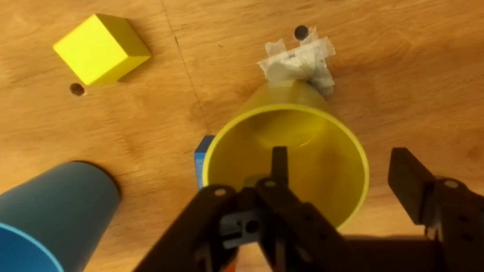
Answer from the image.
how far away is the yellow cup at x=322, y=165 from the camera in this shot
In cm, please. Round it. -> 20cm
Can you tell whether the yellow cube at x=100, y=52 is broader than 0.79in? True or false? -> true
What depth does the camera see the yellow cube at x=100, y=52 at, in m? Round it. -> 0.18m
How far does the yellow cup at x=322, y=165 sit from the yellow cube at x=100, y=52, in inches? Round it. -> 6in
